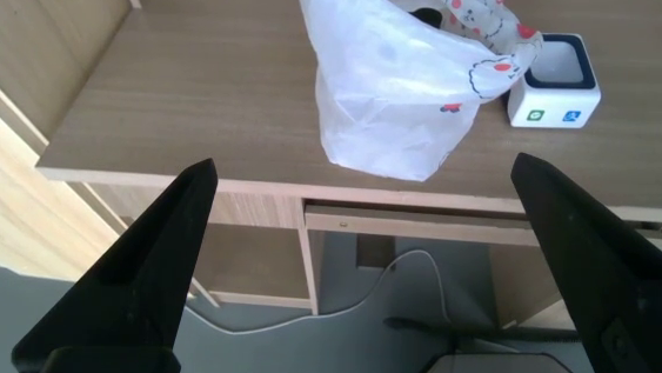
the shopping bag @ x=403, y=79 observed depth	35.7 centimeters
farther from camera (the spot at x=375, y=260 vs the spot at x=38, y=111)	The spot at x=375, y=260
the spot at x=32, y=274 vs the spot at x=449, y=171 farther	The spot at x=32, y=274
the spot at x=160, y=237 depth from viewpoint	9.1 centimeters
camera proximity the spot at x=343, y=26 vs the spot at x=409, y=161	The spot at x=343, y=26
